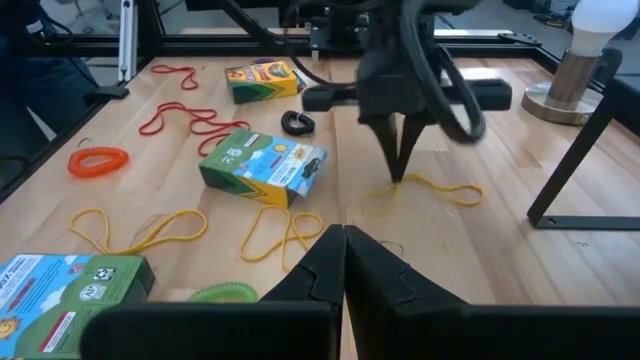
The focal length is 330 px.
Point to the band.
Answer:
(440,188)

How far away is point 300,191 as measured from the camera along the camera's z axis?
293 mm

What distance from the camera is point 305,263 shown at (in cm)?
7.6

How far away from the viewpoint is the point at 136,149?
38.6 cm

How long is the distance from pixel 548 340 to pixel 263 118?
0.430 m

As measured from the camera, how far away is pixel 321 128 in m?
0.423

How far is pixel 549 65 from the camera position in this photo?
57.1 centimetres

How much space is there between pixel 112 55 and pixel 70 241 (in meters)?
0.470

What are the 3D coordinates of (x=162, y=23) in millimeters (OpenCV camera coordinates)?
(-300, -308, 625)

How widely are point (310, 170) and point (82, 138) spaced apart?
0.304 meters

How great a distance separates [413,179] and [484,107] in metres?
0.105

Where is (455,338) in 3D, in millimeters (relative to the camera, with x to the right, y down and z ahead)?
(16, 18, 37)

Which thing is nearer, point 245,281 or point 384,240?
point 245,281

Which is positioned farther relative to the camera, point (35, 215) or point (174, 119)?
point (174, 119)

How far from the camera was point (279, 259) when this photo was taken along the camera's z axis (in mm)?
267

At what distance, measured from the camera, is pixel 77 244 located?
0.277m

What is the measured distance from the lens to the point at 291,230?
290mm

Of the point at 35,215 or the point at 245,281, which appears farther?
the point at 35,215
